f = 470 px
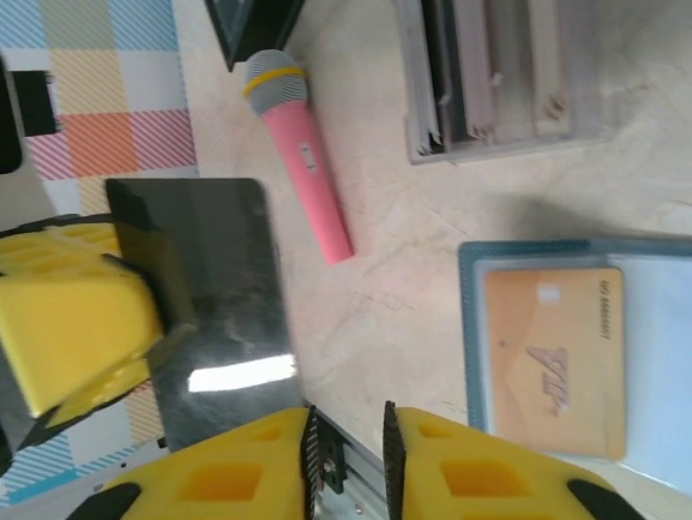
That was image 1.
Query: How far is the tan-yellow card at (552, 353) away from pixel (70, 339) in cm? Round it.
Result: 18 cm.
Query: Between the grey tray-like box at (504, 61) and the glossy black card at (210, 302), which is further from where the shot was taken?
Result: The grey tray-like box.
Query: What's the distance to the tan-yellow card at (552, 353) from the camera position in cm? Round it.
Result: 21 cm.
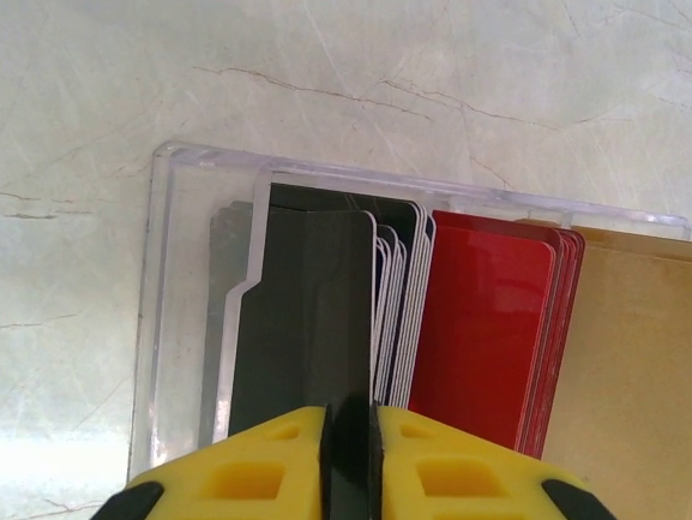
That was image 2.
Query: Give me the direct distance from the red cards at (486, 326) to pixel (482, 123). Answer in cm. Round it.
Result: 8 cm.
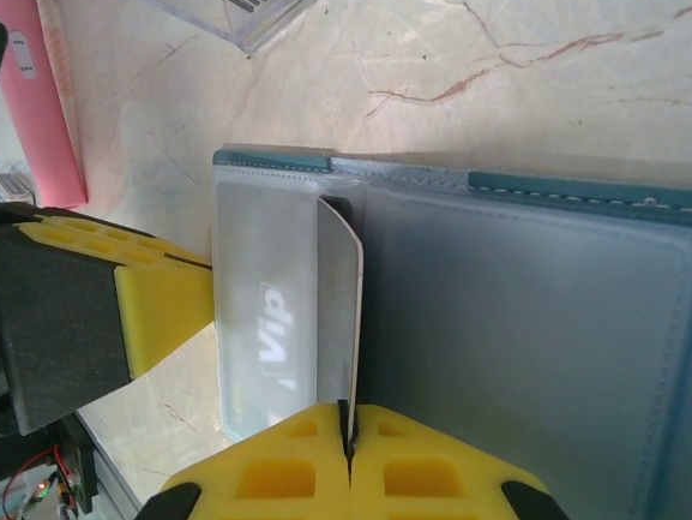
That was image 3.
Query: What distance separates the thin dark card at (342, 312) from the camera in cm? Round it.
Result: 11 cm.
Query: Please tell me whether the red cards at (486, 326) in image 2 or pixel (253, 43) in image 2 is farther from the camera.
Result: Pixel (253, 43) in image 2.
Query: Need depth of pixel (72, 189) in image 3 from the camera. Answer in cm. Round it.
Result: 27 cm.
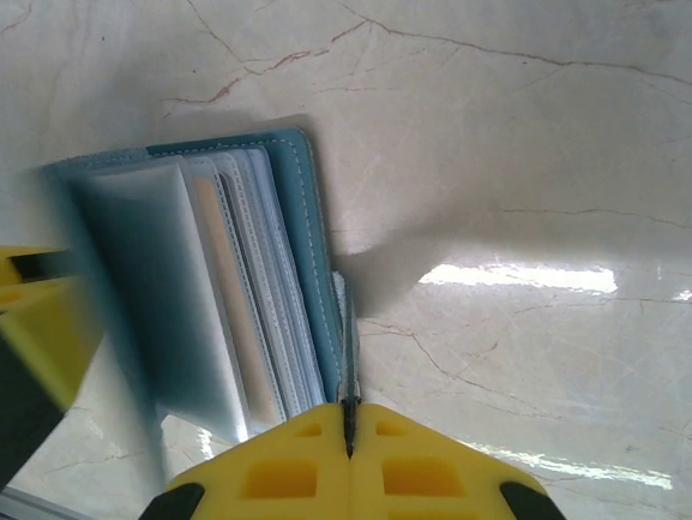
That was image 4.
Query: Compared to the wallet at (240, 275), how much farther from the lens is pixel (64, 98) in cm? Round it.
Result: 2 cm.
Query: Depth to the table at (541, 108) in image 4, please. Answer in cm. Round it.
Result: 10 cm.
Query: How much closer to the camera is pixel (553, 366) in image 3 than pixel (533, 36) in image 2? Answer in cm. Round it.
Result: 8 cm.
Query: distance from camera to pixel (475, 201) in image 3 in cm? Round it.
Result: 9 cm.
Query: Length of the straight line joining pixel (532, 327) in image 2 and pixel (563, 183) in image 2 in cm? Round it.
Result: 10 cm.
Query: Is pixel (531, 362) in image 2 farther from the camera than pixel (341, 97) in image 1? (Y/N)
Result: N.
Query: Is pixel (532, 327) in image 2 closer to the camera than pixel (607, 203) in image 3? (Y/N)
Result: N.
